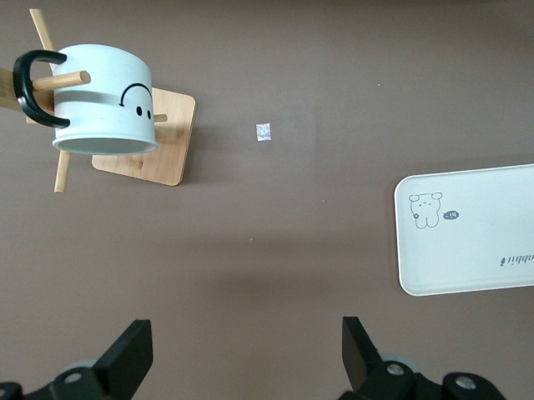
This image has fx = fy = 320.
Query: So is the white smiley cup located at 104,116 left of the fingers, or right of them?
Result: left
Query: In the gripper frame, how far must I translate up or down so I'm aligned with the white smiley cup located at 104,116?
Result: 5.1 inches up
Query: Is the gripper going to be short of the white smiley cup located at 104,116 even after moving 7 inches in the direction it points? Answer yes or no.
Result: no
